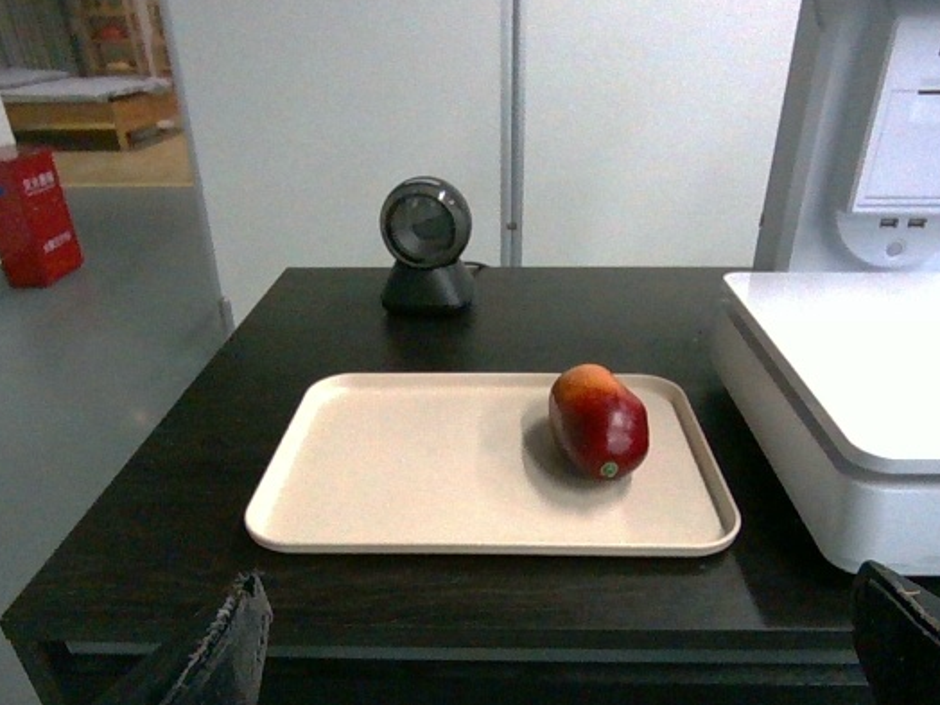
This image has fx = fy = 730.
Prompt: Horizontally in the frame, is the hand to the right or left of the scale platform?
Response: left

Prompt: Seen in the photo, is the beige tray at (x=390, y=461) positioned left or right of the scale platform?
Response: left

